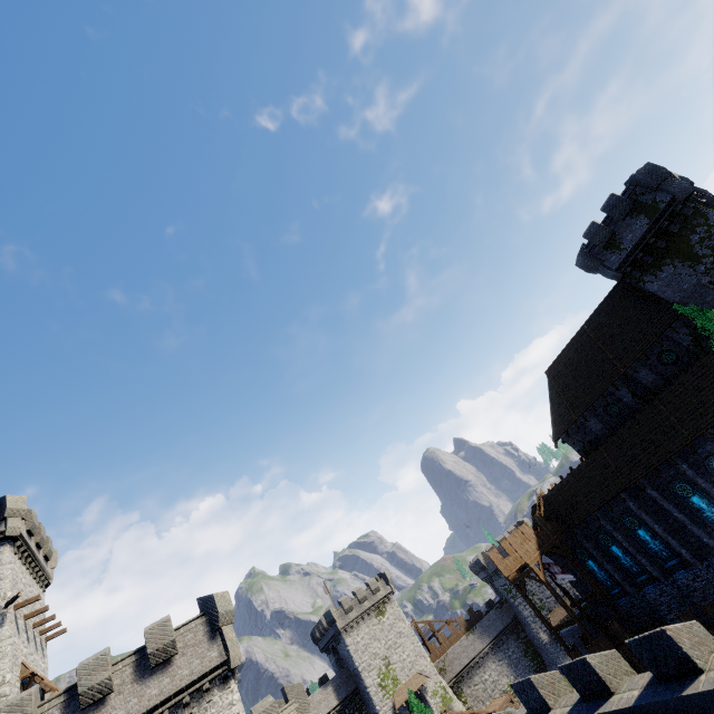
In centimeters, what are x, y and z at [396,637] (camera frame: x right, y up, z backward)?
(568, -4023, -5119)

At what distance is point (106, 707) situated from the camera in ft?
58.1

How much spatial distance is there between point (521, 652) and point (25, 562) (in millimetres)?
63342

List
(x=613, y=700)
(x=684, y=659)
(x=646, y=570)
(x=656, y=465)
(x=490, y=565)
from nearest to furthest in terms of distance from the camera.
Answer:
1. (x=684, y=659)
2. (x=613, y=700)
3. (x=656, y=465)
4. (x=646, y=570)
5. (x=490, y=565)

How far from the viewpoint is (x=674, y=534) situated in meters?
26.0

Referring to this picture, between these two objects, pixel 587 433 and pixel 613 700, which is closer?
pixel 613 700

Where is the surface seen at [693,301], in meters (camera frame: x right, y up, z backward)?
(23.70, 3.89, -25.16)

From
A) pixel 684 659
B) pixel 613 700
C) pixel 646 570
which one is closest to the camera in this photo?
pixel 684 659

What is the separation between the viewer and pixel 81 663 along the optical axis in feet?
60.8

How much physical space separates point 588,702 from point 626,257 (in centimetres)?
2796

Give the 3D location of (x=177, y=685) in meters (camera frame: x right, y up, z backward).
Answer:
(-9.51, -17.44, -18.95)

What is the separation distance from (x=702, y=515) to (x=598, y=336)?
14.9 meters

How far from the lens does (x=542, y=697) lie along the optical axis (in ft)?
40.2

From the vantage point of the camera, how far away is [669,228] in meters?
25.3

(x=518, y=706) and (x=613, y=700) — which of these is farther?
(x=518, y=706)

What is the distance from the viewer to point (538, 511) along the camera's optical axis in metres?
32.1

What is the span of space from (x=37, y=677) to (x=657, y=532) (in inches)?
1761

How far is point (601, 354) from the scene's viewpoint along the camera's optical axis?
31188 millimetres

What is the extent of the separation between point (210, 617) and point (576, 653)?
85.2ft

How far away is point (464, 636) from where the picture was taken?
5406 centimetres

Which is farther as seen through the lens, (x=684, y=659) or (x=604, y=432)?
(x=604, y=432)

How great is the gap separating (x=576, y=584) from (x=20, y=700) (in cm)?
3952

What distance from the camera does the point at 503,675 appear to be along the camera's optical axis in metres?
51.6
